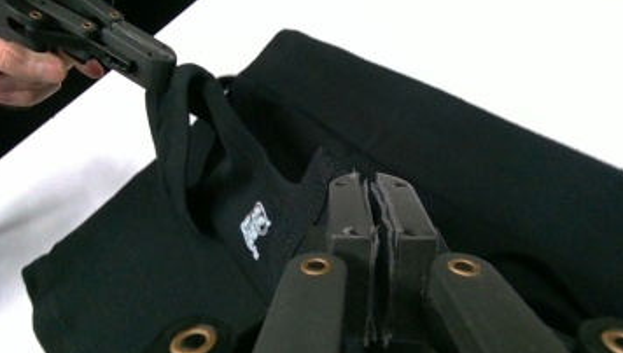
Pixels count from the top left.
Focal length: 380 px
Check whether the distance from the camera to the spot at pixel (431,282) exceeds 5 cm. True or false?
true

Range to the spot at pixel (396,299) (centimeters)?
Depth: 7.9 cm.

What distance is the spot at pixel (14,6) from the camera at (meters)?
I'd say 0.205 m.

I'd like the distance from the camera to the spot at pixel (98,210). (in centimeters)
It's about 34.8 cm away.

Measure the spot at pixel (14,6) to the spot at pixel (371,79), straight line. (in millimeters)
Straight line: 222 mm.

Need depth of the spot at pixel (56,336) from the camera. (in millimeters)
Somewhere near 281 mm.

